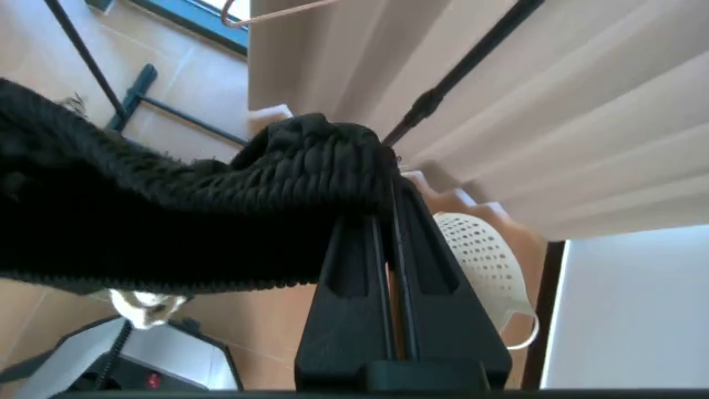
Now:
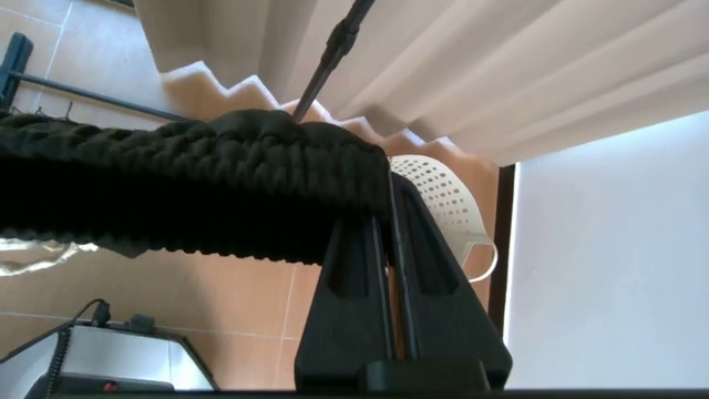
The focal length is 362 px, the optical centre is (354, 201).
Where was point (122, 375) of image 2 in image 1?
[167, 368]
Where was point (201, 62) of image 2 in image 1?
[285, 106]
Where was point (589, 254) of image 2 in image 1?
[639, 345]
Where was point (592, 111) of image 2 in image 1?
[650, 198]
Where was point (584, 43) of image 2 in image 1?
[645, 134]
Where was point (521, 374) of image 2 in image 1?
out of view
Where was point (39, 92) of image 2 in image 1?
[152, 112]
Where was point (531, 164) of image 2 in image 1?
[579, 244]
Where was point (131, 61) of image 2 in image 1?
[228, 96]
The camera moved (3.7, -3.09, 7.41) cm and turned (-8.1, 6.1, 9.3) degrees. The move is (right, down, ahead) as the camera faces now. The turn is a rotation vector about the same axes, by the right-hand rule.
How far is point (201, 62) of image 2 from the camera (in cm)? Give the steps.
Same point in image 1: (285, 106)
Lens distortion: small
Corrected for the turn = (285, 106) rotated by (8.1, -6.1, -9.3) degrees = (220, 62)
Parallax in x = 220 − 201 = 19 px
Pixels from centre = 220 − 354 = -134 px
Depth = (focal length × move right − pixels from centre × move ahead) / parallax = (362 × 3.7 − (-134) × 7.41) / 19 = (1339.4 − (-992.94)) / 19 = 2332.34 / 19 = 122.8 cm
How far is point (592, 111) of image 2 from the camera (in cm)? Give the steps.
Same point in image 1: (650, 198)
Lens distortion: small
Corrected for the turn = (650, 198) rotated by (8.1, -6.1, -9.3) degrees = (588, 106)
Parallax in y = 106 − 111 = -5 px, too small to triangulate
Depth by eye ≈ 103.9 cm
